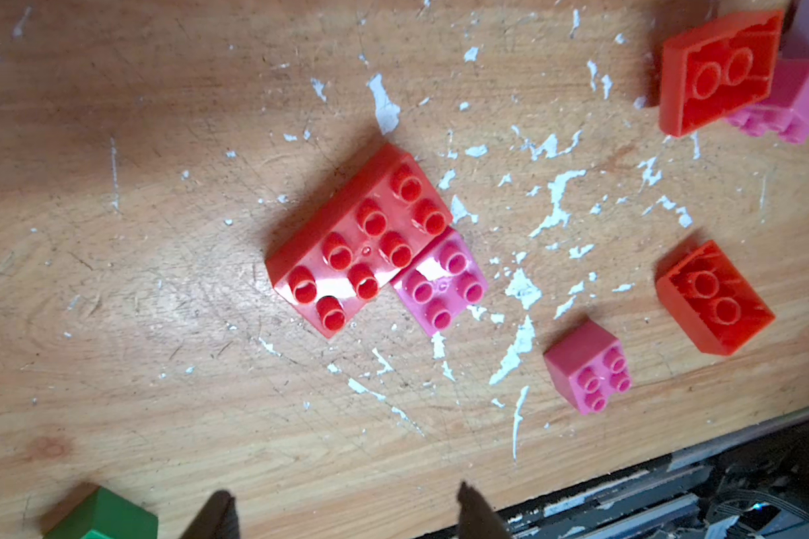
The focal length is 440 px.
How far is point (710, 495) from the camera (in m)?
0.354
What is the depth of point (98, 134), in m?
0.135
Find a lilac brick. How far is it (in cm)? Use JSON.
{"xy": [440, 284], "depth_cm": 17.1}
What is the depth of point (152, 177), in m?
0.144
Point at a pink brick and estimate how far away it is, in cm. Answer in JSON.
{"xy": [586, 361], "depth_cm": 21.9}
